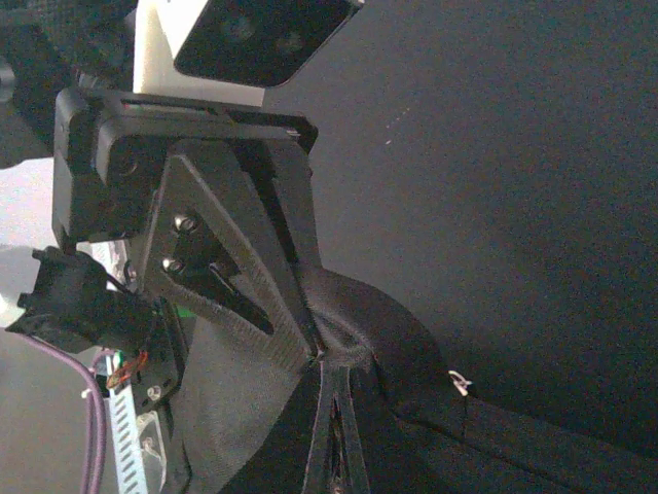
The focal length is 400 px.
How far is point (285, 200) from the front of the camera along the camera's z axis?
14.3 centimetres

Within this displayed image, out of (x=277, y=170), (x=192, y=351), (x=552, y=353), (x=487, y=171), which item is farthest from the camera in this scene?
(x=487, y=171)

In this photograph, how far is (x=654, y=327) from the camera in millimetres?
237

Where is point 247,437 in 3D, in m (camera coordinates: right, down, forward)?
(-0.029, 0.072, 0.152)

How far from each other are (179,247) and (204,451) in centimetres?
9.1

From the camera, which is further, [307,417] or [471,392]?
[471,392]

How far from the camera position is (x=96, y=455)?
44.6cm

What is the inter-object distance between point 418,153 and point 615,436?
262 millimetres

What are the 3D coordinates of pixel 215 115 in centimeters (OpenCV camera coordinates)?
(-4.1, -5.0, 15.1)

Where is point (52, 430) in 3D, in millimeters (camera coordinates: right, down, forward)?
(-354, 237, 517)

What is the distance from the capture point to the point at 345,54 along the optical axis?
0.509 metres

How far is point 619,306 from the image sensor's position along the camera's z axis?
0.251 metres

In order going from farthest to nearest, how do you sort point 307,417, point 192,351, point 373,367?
1. point 192,351
2. point 373,367
3. point 307,417

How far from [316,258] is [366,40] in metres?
0.447

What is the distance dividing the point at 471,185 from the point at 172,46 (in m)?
0.281

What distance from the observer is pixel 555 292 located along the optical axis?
0.273 metres

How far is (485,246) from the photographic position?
312 mm

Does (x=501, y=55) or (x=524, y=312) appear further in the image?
(x=501, y=55)

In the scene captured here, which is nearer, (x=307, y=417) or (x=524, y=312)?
(x=307, y=417)

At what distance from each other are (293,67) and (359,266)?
0.249 meters

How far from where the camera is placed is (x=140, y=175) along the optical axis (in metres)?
0.132

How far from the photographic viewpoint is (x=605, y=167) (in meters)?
0.288

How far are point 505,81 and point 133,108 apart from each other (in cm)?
34.2
